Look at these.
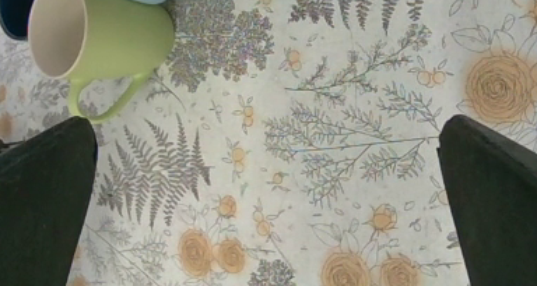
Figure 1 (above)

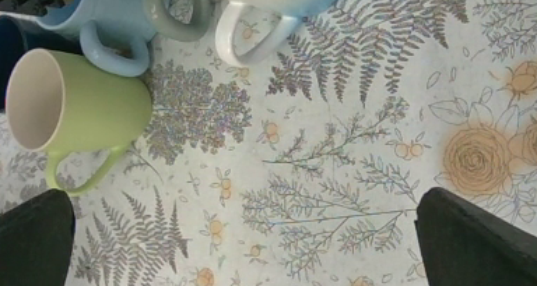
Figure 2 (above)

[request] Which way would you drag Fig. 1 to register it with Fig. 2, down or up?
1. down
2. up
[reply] 1
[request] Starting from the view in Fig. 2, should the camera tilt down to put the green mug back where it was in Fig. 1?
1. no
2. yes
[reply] 2
